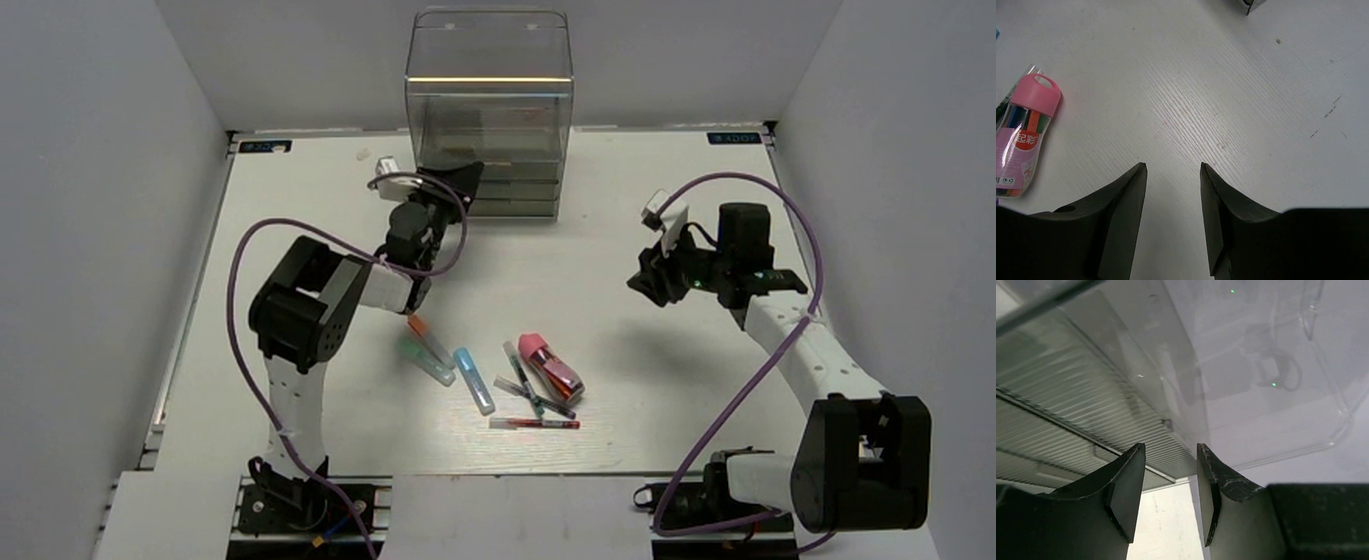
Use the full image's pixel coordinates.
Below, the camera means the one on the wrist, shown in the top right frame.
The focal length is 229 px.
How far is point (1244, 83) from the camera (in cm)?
28.6
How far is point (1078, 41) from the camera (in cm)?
28.6
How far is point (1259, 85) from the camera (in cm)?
28.6
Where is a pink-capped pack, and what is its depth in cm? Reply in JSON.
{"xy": [1026, 131], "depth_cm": 23.6}
